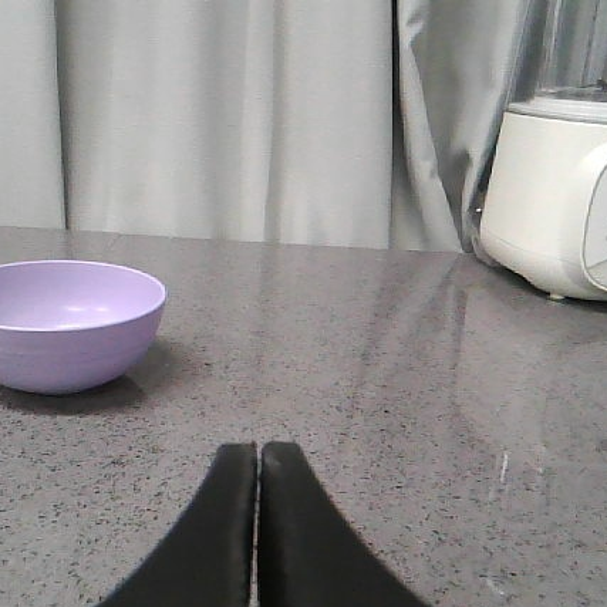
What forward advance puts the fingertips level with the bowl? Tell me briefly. 24.7 cm forward.
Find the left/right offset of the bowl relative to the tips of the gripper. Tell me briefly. Roughly 12.1 cm to the left for the bowl.
